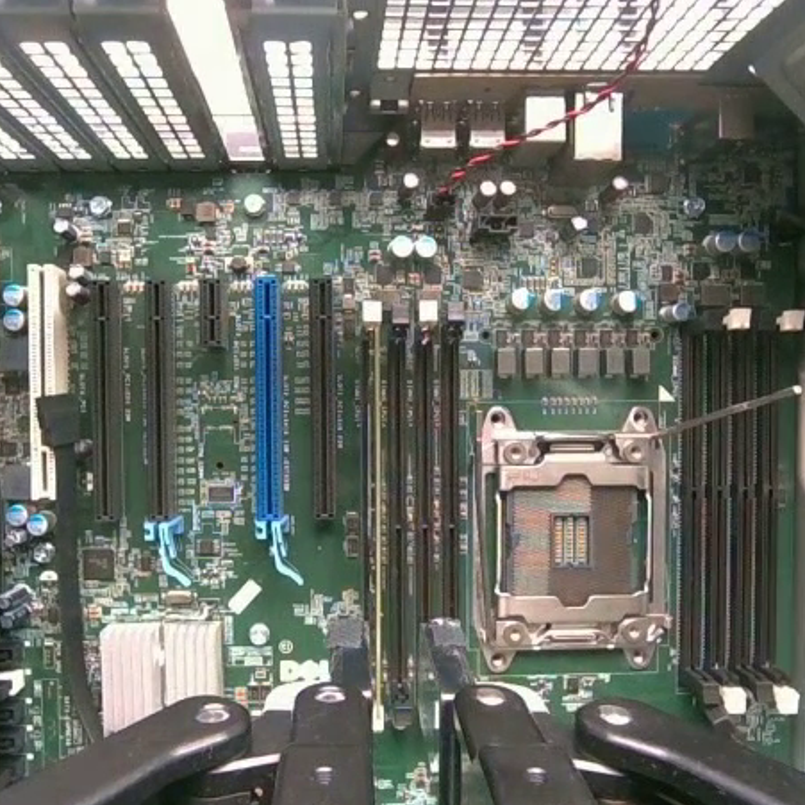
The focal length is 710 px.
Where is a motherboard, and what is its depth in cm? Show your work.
Location: (381, 400)
Edges: (5, 522), (793, 456)
Size in the image = √((793 − 5)² + (522 − 456)²) = 791 px
True size ≈ 30.7 cm
Depth = focal length × true size ÷ size in the image = 710 × 30.7 ÷ 791 = 27.6 cm
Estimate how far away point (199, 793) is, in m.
0.090
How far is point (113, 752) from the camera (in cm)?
8.9
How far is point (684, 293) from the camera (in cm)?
27.4
